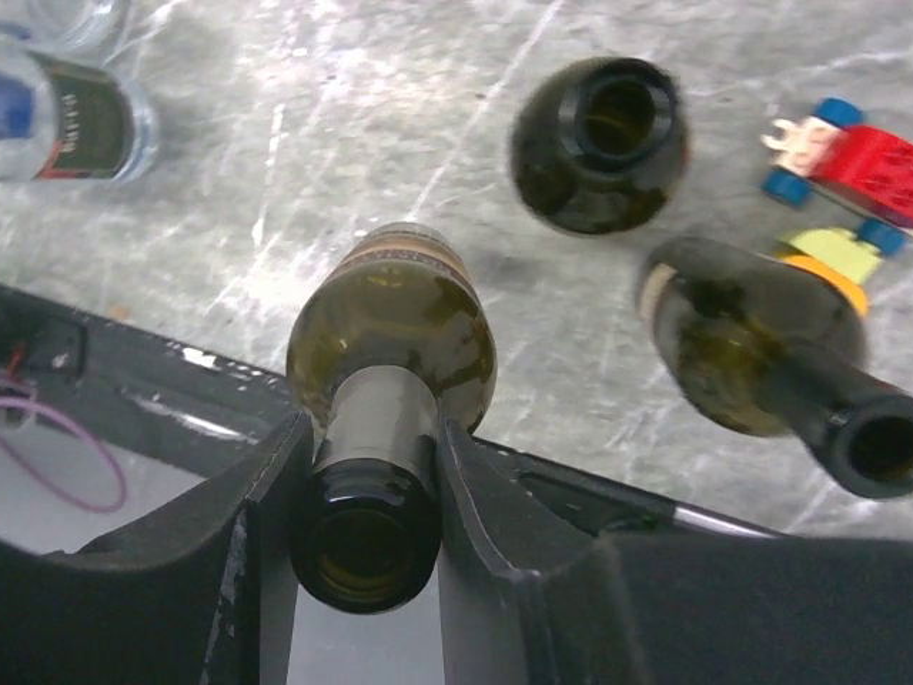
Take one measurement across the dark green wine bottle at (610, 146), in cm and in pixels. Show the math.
Physical size ≈ 7.0 cm
Endpoints: (511, 146), (686, 146)
Apparent size = 686 − 511 = 175 px
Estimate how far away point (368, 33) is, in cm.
45.0
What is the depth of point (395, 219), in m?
0.477
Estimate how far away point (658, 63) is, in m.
0.407
